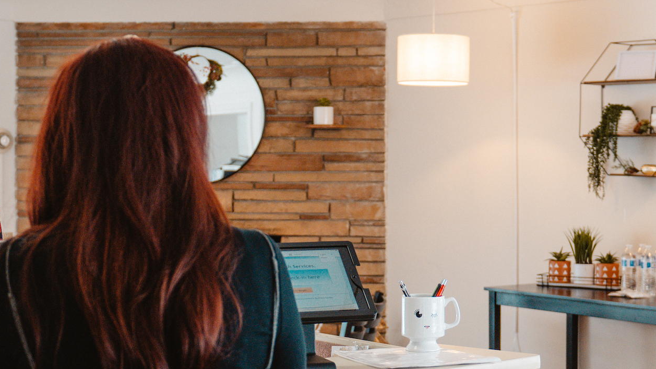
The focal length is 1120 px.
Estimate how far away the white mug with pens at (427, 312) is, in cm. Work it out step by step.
Edge pixels: (402, 281), (438, 350)
Real size ≈ 16.6 cm
Size in pixels = sqrt((438 - 402)^2 + (350 - 281)^2) = 78 px
Depth = focal length * real size / size in pixels = 1120 * 16.6 / 78 = 238.4 cm
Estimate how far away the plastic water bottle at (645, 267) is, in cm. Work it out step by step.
Edge pixels: (644, 244), (646, 297)
Real size ≈ 21.5 cm
Size in pixels = sqrt((646 - 644)^2 + (297 - 244)^2) = 53 px
Depth = focal length * real size / size in pixels = 1120 * 21.5 / 53 = 454.3 cm
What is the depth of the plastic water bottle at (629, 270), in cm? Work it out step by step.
Edge pixels: (628, 244), (628, 294)
Real size ≈ 20.2 cm
Size in pixels = 294 - 244 = 50 px
Depth = focal length * real size / size in pixels = 1120 * 20.2 / 50 = 452.5 cm
